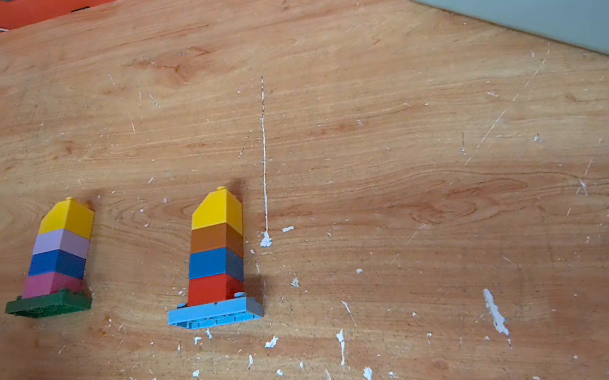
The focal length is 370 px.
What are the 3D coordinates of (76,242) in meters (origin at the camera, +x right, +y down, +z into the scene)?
(-0.225, 0.048, 0.355)

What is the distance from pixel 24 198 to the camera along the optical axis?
1.411 ft

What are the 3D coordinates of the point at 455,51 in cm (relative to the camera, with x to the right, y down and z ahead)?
(13.8, -11.8, 34.0)

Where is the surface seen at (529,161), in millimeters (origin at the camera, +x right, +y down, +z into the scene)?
(168, -20, 277)

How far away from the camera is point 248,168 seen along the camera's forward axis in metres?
0.351

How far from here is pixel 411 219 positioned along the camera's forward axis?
0.284 meters

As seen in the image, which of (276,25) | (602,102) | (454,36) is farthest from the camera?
(276,25)

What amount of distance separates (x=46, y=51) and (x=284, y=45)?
0.412 m

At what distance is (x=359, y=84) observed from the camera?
356mm

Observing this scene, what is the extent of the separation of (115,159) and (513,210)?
1.298 feet

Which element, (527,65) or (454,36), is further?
(454,36)

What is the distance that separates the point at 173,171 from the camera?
0.378 meters

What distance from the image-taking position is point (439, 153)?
11.86 inches

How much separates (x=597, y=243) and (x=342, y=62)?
0.254 m

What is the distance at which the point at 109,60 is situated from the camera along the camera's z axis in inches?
19.74

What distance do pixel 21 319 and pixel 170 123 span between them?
236 mm

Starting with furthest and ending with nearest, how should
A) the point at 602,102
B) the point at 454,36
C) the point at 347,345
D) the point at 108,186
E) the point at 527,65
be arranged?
the point at 108,186, the point at 454,36, the point at 527,65, the point at 602,102, the point at 347,345

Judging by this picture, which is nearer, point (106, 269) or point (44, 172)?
point (106, 269)

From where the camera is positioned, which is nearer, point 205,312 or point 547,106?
point 205,312

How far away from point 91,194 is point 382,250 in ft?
1.053

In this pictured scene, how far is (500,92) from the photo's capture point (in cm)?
30.9

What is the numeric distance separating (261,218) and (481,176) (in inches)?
7.12

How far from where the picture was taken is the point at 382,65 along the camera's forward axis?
35.7 cm
